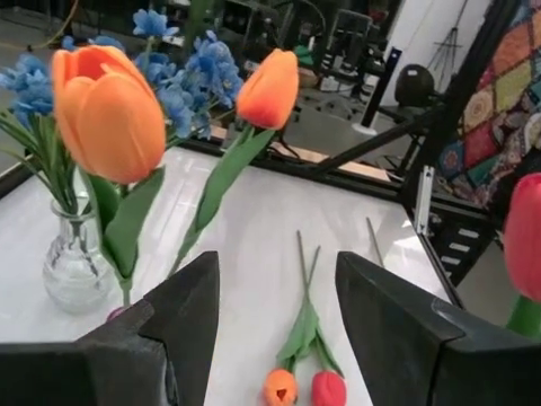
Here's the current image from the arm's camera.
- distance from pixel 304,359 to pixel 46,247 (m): 0.36
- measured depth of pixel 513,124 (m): 3.04
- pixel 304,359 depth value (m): 0.44
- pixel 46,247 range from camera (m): 0.46
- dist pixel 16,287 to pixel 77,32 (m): 4.72
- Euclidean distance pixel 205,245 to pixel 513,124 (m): 3.28
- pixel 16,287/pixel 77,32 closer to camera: pixel 16,287
